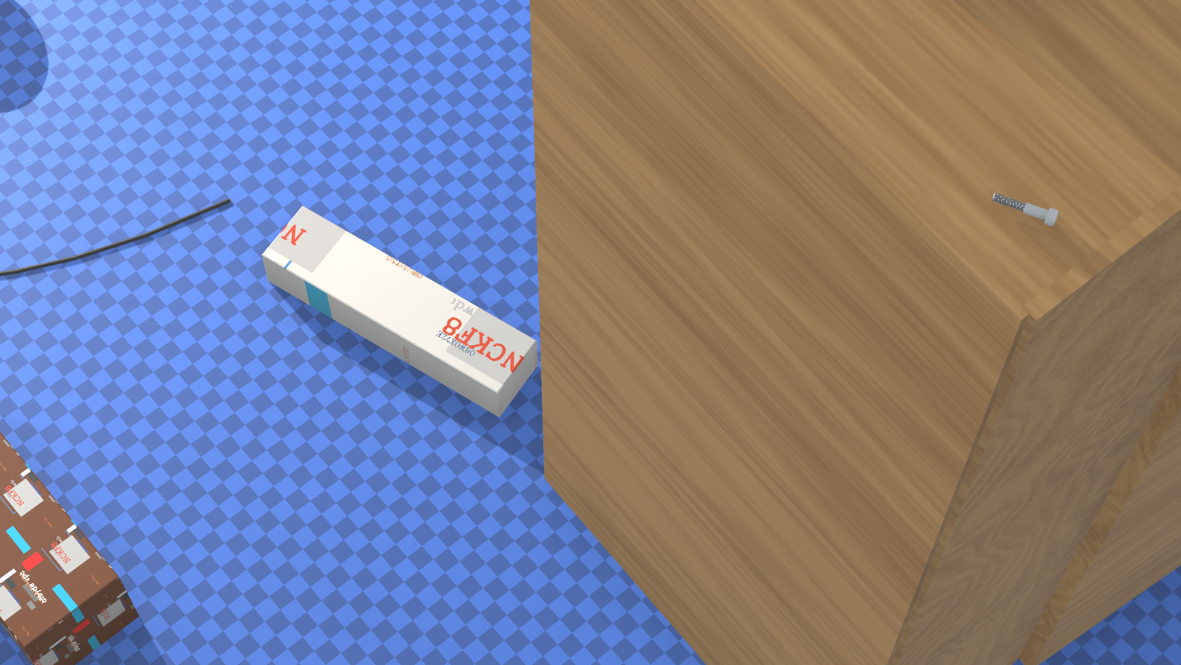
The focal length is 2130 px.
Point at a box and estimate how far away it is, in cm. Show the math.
Pixel: (401, 310)
Endpoints: (276, 236), (524, 382)
Size in the image = sqrt((524 - 276)^2 + (382 - 236)^2) = 288 px
Physical size ≈ 19.9 cm
Distance from the camera = focal length * physical size / size in the image = 2130 * 19.9 / 288 = 147.2 cm
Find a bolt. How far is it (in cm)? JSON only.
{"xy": [1028, 208], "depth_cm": 76.7}
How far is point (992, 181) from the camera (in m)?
0.778
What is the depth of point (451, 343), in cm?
141.8
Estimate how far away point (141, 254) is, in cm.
149.2
